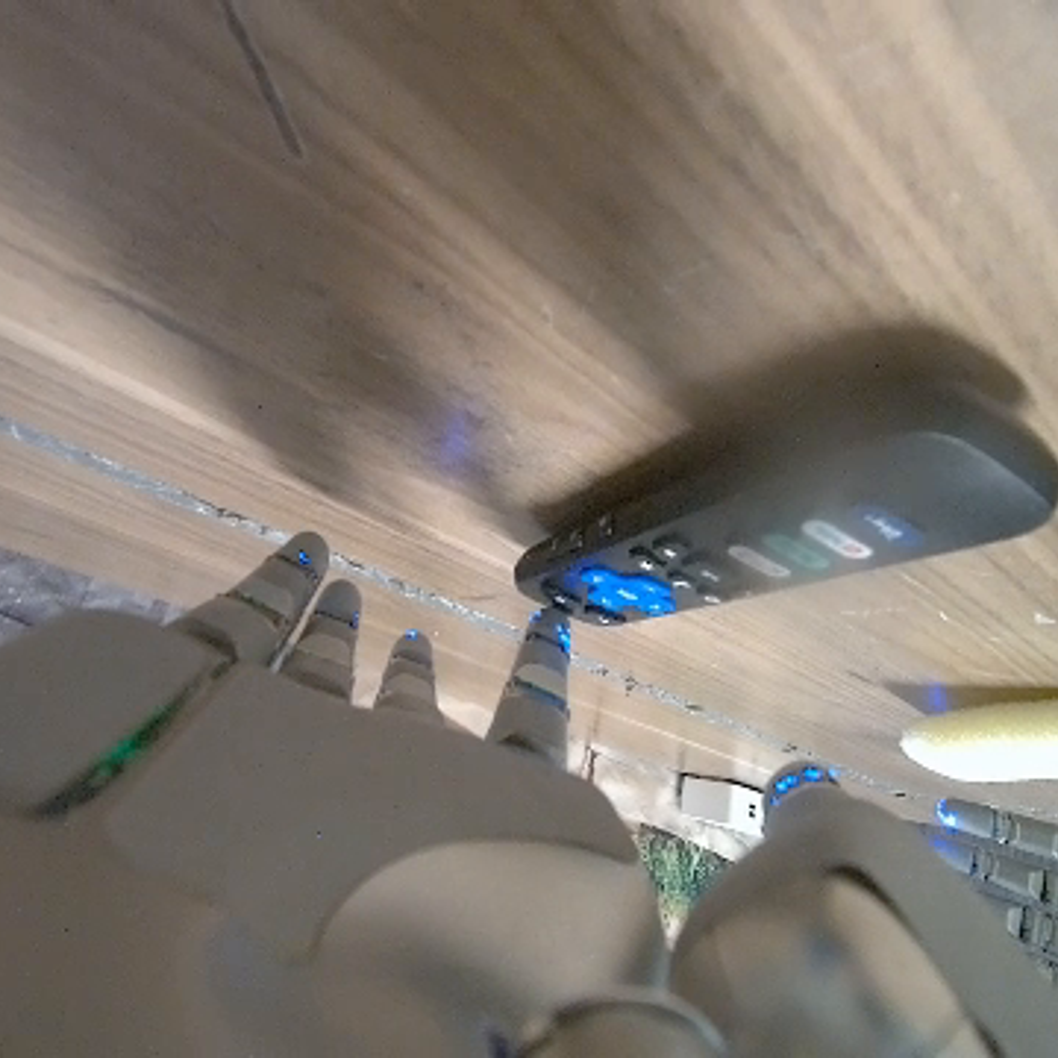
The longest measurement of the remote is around 12.6 cm.
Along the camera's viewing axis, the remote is 10.7 cm out.
